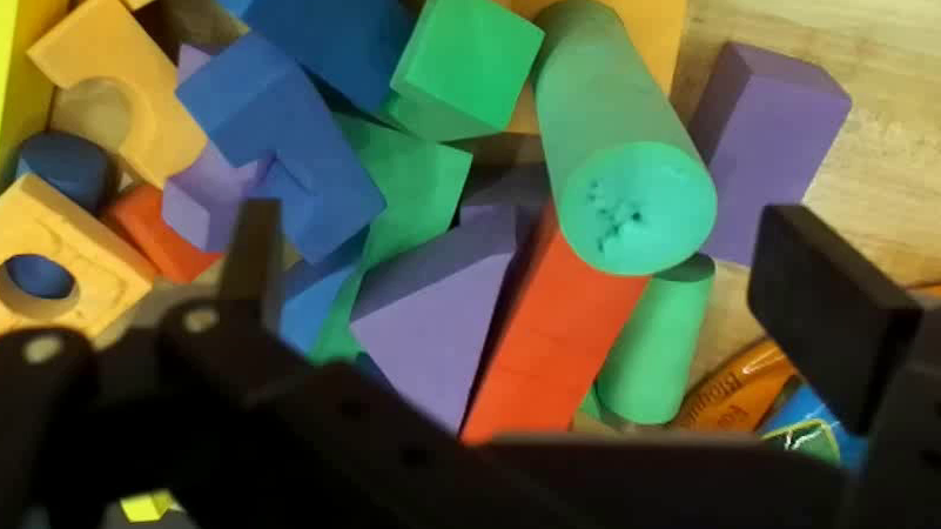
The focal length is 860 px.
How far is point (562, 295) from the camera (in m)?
0.310
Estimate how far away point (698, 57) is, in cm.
33.6
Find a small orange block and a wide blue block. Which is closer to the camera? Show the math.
Small orange block: at (133, 214), depth ≈ 38.3 cm
Wide blue block: at (253, 102), depth ≈ 27.6 cm
Depths: 27.6 < 38.3
Closer: wide blue block
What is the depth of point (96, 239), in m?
0.375
